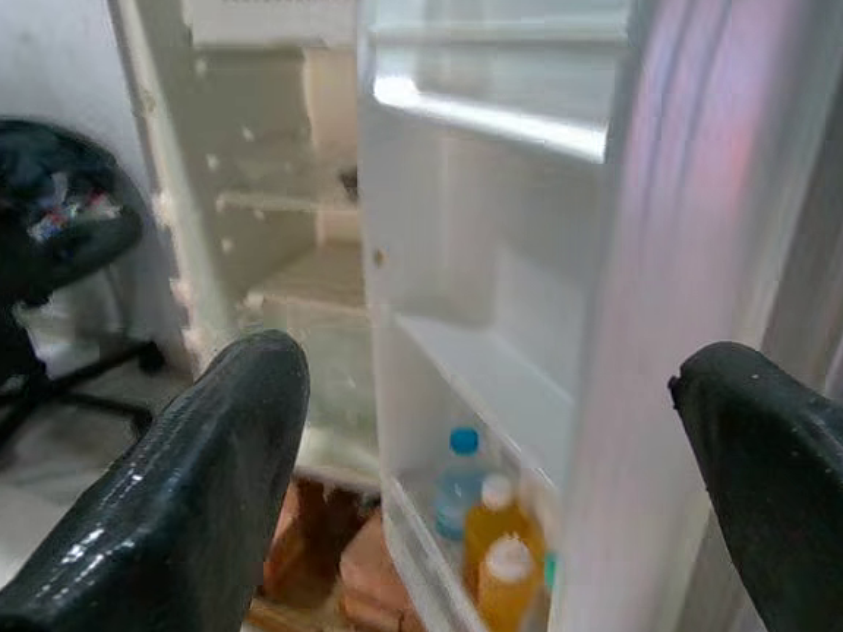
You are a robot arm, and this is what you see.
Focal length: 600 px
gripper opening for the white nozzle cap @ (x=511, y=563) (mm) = 37
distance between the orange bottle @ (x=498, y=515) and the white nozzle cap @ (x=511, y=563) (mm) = 47
